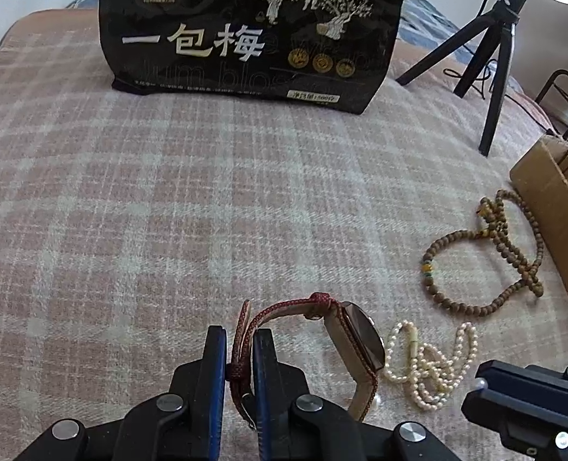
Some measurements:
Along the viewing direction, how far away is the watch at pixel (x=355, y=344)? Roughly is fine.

12 cm

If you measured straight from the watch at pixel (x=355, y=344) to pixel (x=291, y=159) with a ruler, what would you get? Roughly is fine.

15 cm

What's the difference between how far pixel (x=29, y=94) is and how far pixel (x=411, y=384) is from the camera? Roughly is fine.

6 cm

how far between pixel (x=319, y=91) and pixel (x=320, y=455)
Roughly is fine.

27 cm

